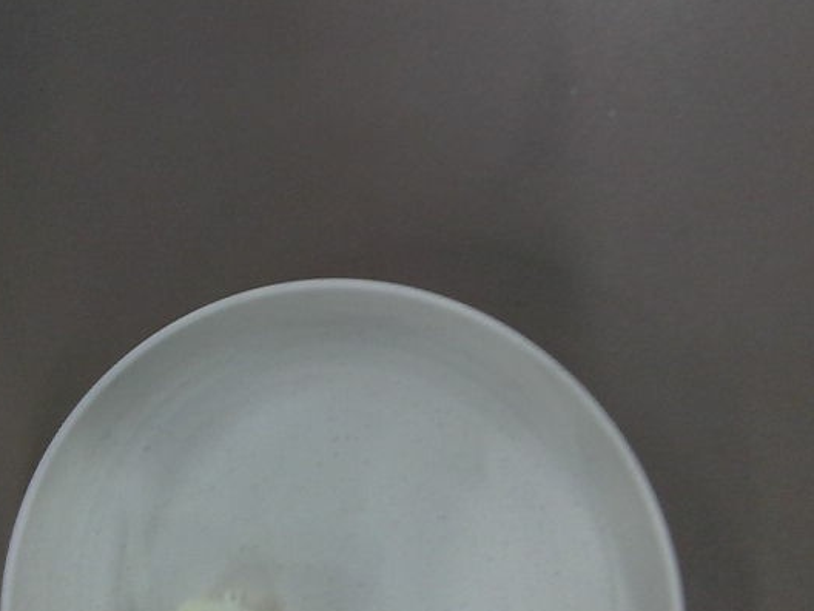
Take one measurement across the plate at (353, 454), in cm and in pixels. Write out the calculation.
Physical size: about 17.9 cm
Edges: (37, 469), (640, 469)
Apparent size = 640 - 37 = 603 px
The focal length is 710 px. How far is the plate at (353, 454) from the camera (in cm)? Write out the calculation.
Distance = focal length * physical size / apparent size = 710 * 17.9 / 603 = 21.1 cm
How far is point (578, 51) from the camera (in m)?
0.24
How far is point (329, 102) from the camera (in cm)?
24.4
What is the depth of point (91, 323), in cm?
24.6
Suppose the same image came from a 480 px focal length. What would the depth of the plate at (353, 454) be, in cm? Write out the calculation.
Distance = focal length * physical size / apparent size = 480 * 17.9 / 603 = 14.2 cm
